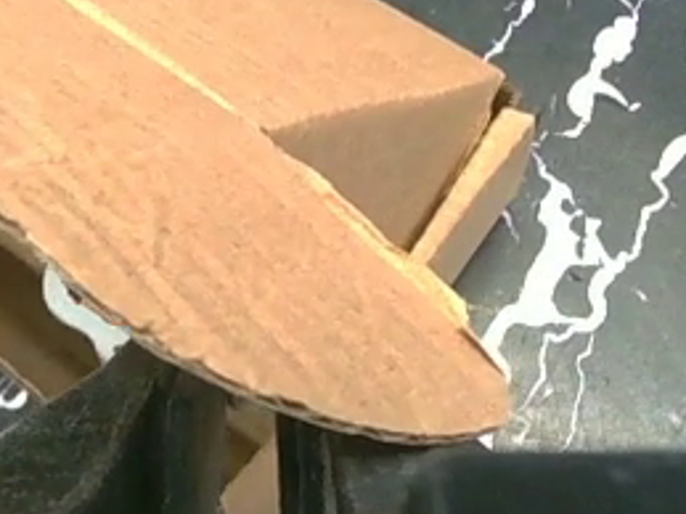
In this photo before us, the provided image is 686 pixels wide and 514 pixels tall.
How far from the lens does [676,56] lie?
25.2cm

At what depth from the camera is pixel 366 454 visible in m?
0.085

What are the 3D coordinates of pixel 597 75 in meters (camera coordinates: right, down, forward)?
(0.062, -0.044, 0.253)

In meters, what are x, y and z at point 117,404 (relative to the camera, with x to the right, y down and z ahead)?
(-0.021, 0.014, 0.097)

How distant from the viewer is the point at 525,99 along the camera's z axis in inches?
9.99

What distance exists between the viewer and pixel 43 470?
0.081m

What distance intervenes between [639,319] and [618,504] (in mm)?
211

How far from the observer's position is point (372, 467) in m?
0.081

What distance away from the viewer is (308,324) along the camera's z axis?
9.1 cm

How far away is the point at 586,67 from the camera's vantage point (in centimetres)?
25.4

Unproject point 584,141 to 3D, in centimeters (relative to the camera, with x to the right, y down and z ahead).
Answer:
(5.7, -2.8, 24.9)

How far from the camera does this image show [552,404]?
235 mm

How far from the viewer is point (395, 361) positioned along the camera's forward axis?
0.095m
